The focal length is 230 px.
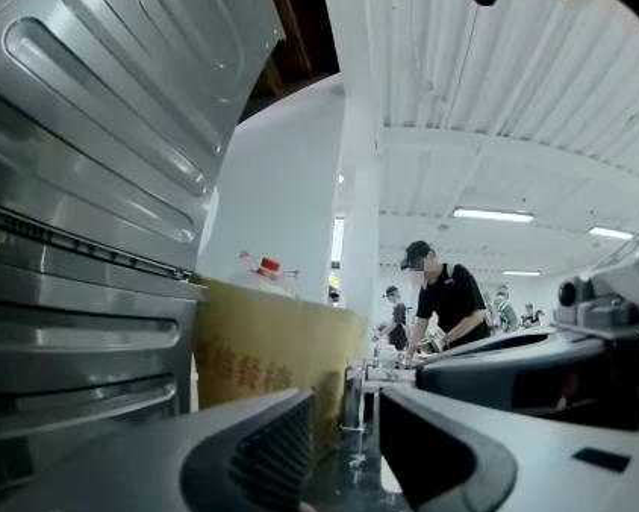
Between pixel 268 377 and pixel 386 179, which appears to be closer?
pixel 268 377

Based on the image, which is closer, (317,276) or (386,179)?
(317,276)

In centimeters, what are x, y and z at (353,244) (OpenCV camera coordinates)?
(30.7, -10.6, 205.9)

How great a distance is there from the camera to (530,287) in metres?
3.328

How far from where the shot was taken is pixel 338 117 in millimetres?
1425

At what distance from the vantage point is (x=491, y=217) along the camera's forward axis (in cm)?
248.9

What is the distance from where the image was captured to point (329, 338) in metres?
0.550

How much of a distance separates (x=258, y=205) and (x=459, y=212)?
2512 millimetres

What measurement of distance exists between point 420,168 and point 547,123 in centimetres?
139.9

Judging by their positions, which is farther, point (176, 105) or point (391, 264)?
point (391, 264)

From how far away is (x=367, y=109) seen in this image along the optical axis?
155.8 centimetres

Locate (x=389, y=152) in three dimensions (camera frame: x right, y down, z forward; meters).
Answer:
(0.714, -1.114, 2.250)

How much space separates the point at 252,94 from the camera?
1.425m

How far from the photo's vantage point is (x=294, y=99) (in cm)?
152.5

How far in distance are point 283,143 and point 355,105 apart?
62.5 cm

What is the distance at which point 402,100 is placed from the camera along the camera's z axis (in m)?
1.652

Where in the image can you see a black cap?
(417, 253)

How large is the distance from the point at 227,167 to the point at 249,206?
37.5 cm
